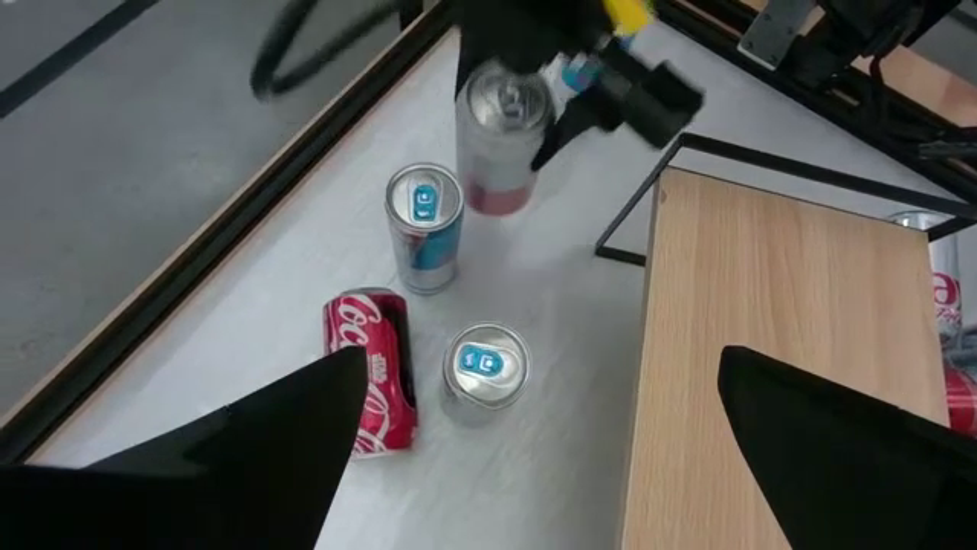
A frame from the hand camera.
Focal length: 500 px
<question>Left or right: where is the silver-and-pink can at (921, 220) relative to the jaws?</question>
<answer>Pretty sure it's right.</answer>
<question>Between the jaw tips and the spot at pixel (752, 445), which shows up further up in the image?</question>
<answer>The jaw tips are further up in the image.</answer>
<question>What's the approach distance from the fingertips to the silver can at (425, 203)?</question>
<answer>About 223mm.</answer>
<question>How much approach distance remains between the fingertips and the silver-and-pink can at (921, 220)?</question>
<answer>Estimated 244mm.</answer>
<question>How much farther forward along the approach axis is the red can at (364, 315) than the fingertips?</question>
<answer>234mm forward.</answer>
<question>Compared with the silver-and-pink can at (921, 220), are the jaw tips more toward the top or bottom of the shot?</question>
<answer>The jaw tips are closer to the bottom edge than the silver-and-pink can at (921, 220).</answer>
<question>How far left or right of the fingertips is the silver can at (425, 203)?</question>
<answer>55mm left or so.</answer>
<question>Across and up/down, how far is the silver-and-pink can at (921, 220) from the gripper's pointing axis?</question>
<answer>It's 293mm right and 23mm down in the gripper's frame.</answer>
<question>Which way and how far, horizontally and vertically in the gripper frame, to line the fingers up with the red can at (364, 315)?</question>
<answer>To line the gripper up with the red can at (364, 315) in its own frame, it should move 105mm left and 92mm down.</answer>
